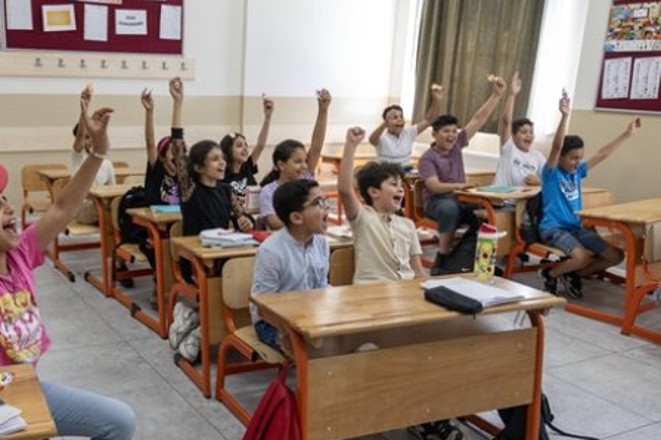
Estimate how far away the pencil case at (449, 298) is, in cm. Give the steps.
Opposite edges: (424, 289), (480, 311)
Actual size ~ 19.7 cm
Size in the image = sqrt((480 - 424)**2 + (311 - 289)**2) = 60 px
Focal length ~ 710 px
Depth = focal length * actual size / size in the image = 710 * 19.7 / 60 = 233.1 cm
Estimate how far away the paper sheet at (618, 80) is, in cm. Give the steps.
Opposite edges: (618, 57), (614, 99)
Actual size ~ 29.8 cm
Size in the image = sqrt((618 - 614)**2 + (99 - 57)**2) = 42 px
Depth = focal length * actual size / size in the image = 710 * 29.8 / 42 = 503.8 cm
